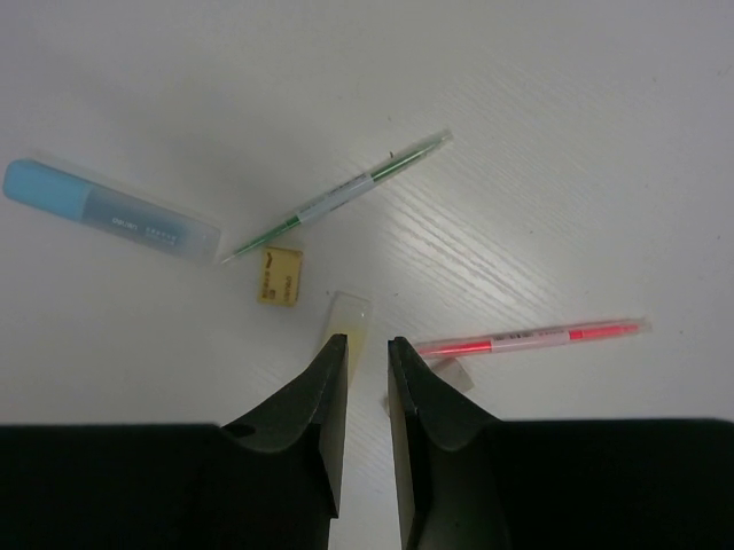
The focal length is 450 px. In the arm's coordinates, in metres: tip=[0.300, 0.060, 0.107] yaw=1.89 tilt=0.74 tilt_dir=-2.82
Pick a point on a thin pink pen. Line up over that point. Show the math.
Thin pink pen: at (528, 337)
Going straight down, the gripper lands at: (369, 291)
Gap right in the picture ≈ 0.098 m
Gap up in the picture ≈ -0.029 m
Picture right, in the arm's axes = (cos(yaw), sin(yaw)) = (cos(1.89), sin(1.89)) = (-0.314, 0.949)
Picture up, in the arm's axes = (-sin(yaw), cos(yaw)) = (-0.949, -0.314)
Move = gap right · picture right + gap up · picture up = 0.098 · (-0.314, 0.949) + (-0.029) · (-0.949, -0.314) = (-0.003, 0.102) m
Target = tip + move = (0.300, 0.060) + (-0.003, 0.102) = (0.297, 0.162) m
Distance to move = √((-0.003)² + 0.102²) = 0.102 m
Lined up before the move (within 0.02 m)? 0.102 ≥ 0.02, so no
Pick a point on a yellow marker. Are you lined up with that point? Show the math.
Yellow marker: at (346, 315)
Going straight down, the gripper lands at: (369, 291)
Gap right in the picture ≈ -0.013 m
Gap up in the picture ≈ -0.015 m
Picture right, in the arm's axes = (cos(yaw), sin(yaw)) = (cos(1.89), sin(1.89)) = (-0.314, 0.949)
Picture up, in the arm's axes = (-sin(yaw), cos(yaw)) = (-0.949, -0.314)
Move = gap right · picture right + gap up · picture up = -0.013 · (-0.314, 0.949) + (-0.015) · (-0.949, -0.314) = (0.018, -0.008) m
Target = tip + move = (0.300, 0.060) + (0.018, -0.008) = (0.318, 0.052) m
Distance to move = √(0.018² + (-0.008)²) = 0.01970 m
Lined up (within 0.02 m)? 0.01970 < 0.02, so yes
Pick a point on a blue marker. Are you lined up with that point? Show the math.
Blue marker: at (109, 211)
Going straight down, the gripper lands at: (369, 291)
Gap right in the picture ≈ -0.146 m
Gap up in the picture ≈ 0.048 m
Picture right, in the arm's axes = (cos(yaw), sin(yaw)) = (cos(1.89), sin(1.89)) = (-0.314, 0.949)
Picture up, in the arm's axes = (-sin(yaw), cos(yaw)) = (-0.949, -0.314)
Move = gap right · picture right + gap up · picture up = -0.146 · (-0.314, 0.949) + 0.048 · (-0.949, -0.314) = (0.000, -0.154) m
Target = tip + move = (0.300, 0.060) + (0.000, -0.154) = (0.300, -0.094) m
Distance to move = √(0.000² + (-0.154)²) = 0.154 m
Lined up (within 0.02 m)? 0.154 ≥ 0.02, so no
